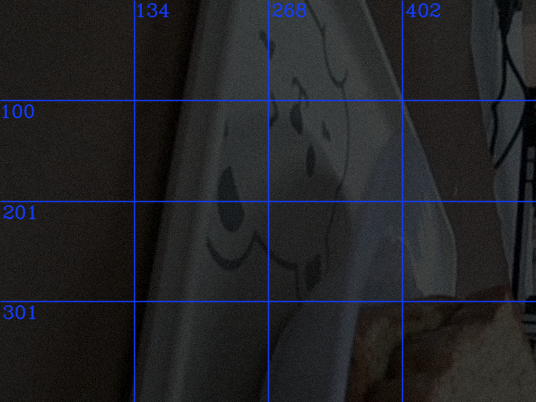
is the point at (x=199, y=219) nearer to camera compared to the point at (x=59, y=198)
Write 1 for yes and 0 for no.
0
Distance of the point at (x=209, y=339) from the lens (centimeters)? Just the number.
18.0
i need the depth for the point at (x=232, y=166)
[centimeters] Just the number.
19.2
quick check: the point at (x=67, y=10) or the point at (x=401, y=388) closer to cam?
point at (x=67, y=10)
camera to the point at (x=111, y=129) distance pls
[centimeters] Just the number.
14.8
